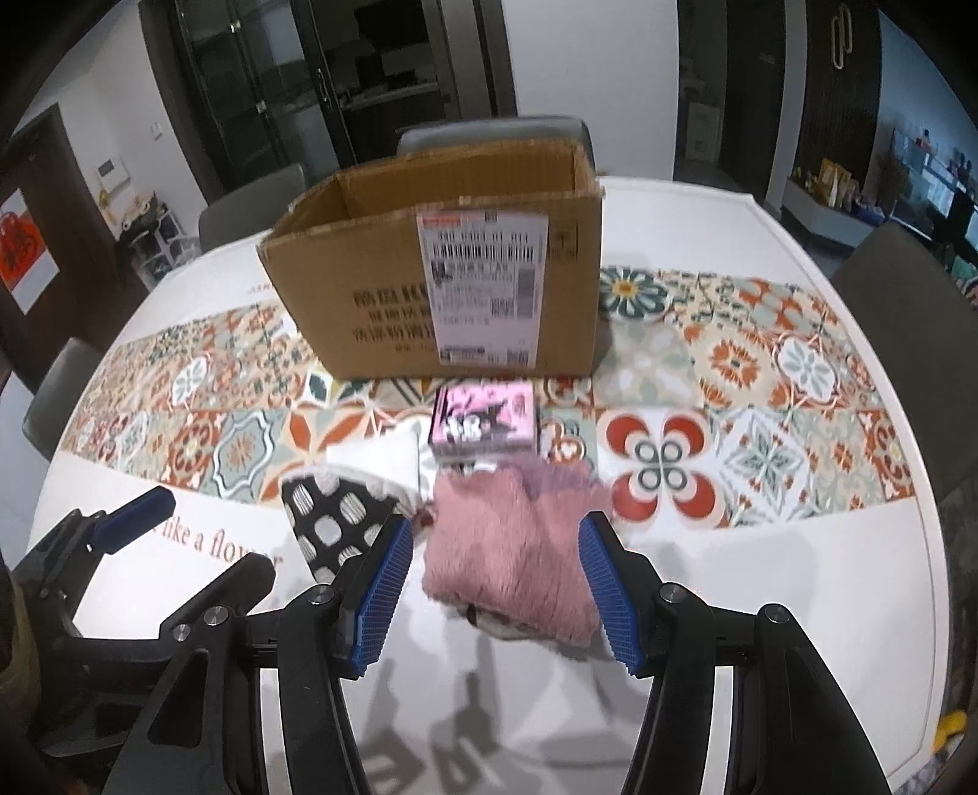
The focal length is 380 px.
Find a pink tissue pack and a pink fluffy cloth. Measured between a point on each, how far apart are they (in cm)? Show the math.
Pink tissue pack: at (477, 421), depth ≈ 24.3 cm
Pink fluffy cloth: at (500, 550), depth ≈ 18.0 cm
Offset across the image ≈ 6.6 cm
Depth offset = 24.3 - 18.0 = 6.3 cm
Total distance = √(offset across the image² + depth offset²) = √(6.6² + 6.3²) = 9.1 cm
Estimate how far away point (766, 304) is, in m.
0.32
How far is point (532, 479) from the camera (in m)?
0.20
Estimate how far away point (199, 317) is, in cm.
47.2
